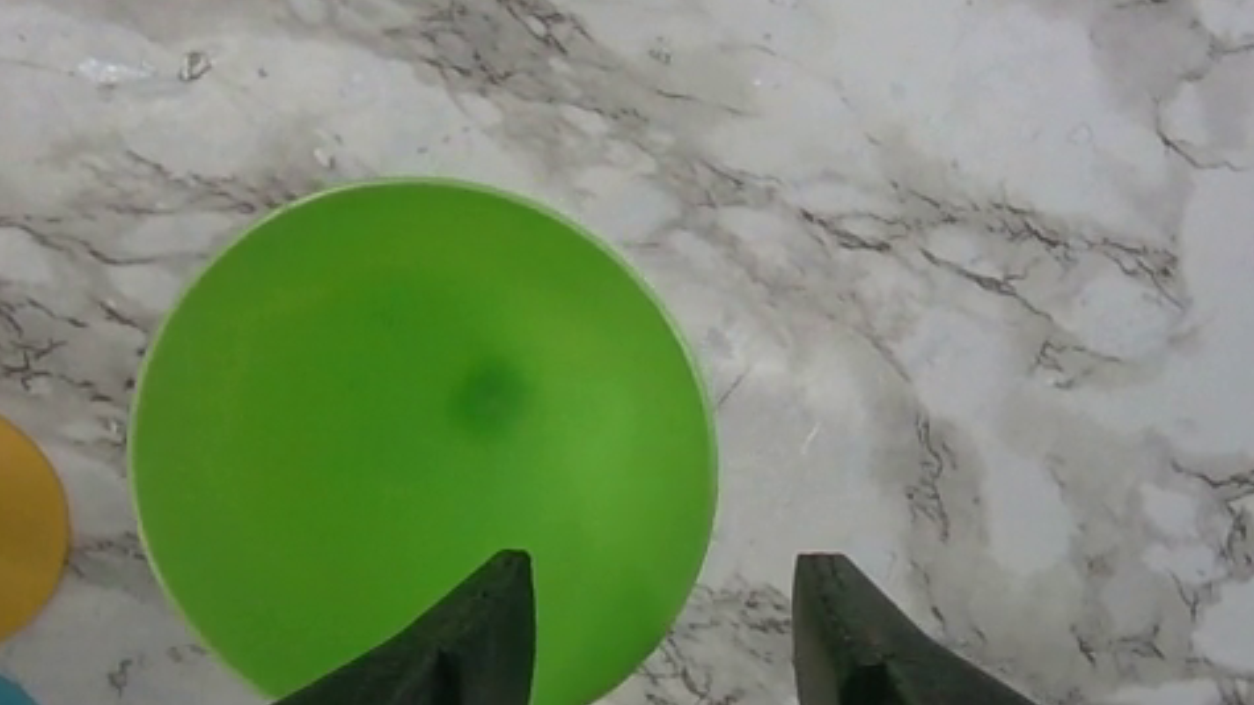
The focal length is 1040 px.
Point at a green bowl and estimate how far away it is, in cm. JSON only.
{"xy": [505, 394], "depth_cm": 24.5}
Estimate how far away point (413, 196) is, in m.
0.148
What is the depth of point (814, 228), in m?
0.318
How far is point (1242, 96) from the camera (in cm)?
33.2
